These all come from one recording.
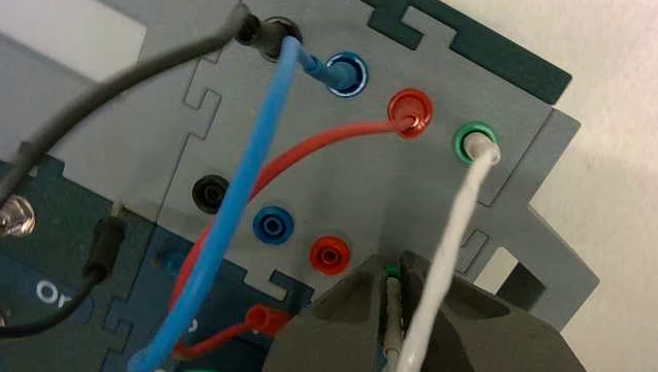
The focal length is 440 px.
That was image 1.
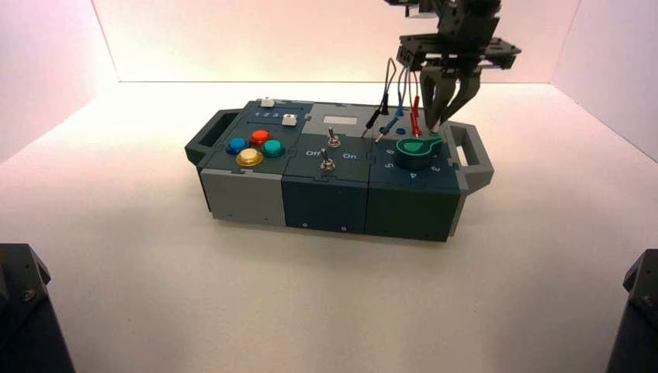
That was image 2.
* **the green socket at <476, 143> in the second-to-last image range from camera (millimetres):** 132
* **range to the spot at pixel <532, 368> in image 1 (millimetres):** 69
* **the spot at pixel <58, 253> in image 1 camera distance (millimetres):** 174
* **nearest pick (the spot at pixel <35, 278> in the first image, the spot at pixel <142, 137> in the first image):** spot at pixel <142, 137> in the first image
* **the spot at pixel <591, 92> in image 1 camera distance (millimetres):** 135
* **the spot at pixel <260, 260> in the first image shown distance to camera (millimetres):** 160
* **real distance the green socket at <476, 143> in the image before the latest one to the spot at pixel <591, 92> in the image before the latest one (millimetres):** 43
